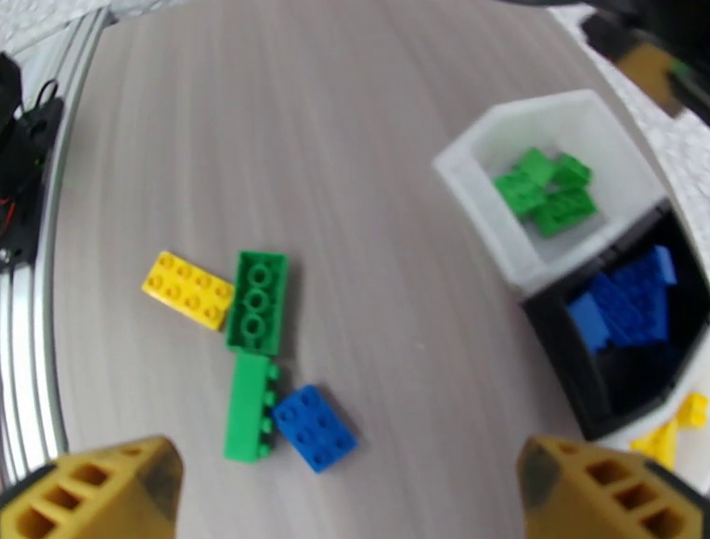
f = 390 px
which is deeper the surface at (656, 291) or the blue brick seen at (314, 428)
Depth comparison of the surface at (656, 291) and the blue brick seen at (314, 428): the farther is the surface at (656, 291).
How much distance lies between the blue brick seen at (314, 428) and the yellow brick seen at (187, 288), point to point (centimetres)?
The distance of the blue brick seen at (314, 428) from the yellow brick seen at (187, 288) is about 12.3 cm.
For this image, is the surface at (216, 361) less than 10 cm away from the camera? Yes or no?
No
How far away does the yellow brick seen at (187, 288) sit from the point where this was shot (centimetres)?
The distance from the camera to the yellow brick seen at (187, 288) comes out to 24.3 cm.
Estimate how far from the lens the surface at (96, 389) is. Give it in centimetres.
The depth of the surface at (96, 389) is 21.5 cm.
distance from the surface at (656, 291) to the surface at (352, 437) (centimetres)?
The estimated distance from the surface at (352, 437) to the surface at (656, 291) is 29.0 cm.
distance from camera to the surface at (455, 181) (centimetres)?
Looking through the camera, the surface at (455, 181) is about 26.9 cm away.
How far away does the surface at (352, 437) sit from the point where this was shot (centimetres)?
From the viewpoint of this photo, the surface at (352, 437) is 21.4 cm away.
